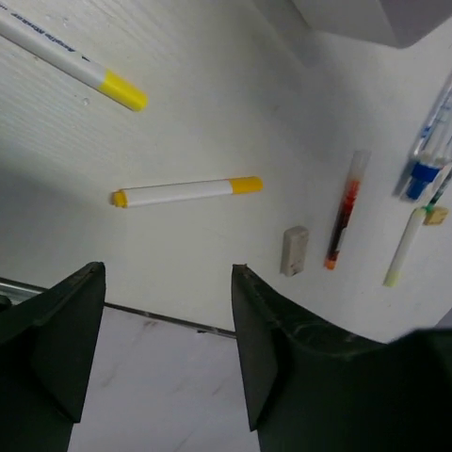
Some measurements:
Sideways, where's the beige eraser at [435, 217] compared to the fingertips? Answer: right 32.0 cm
How far in front of the end effector tip, along its axis, is the beige eraser at [435, 217]? Answer: 22.0 cm
